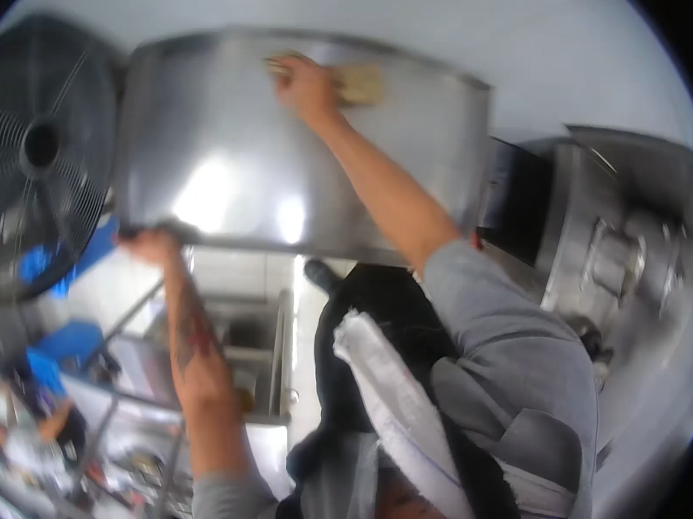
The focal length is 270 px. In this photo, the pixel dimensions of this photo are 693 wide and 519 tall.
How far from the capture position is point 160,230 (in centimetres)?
36.2

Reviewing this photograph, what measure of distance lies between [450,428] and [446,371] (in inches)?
3.01

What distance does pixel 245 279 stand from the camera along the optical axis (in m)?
1.227

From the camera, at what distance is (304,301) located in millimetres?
3498

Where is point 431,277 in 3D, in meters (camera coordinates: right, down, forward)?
(0.101, 0.021, 0.301)

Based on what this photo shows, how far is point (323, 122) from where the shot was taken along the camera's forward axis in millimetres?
364

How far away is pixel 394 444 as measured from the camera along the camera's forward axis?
0.531 ft

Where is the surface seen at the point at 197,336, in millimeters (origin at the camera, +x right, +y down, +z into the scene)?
(-210, 110, 324)

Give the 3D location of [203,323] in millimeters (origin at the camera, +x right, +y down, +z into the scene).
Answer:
(-213, 95, 348)

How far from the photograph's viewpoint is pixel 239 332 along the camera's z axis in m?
1.190

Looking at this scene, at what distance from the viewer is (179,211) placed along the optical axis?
1.471ft

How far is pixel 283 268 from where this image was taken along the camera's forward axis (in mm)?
1342

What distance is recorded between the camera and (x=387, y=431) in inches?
6.82
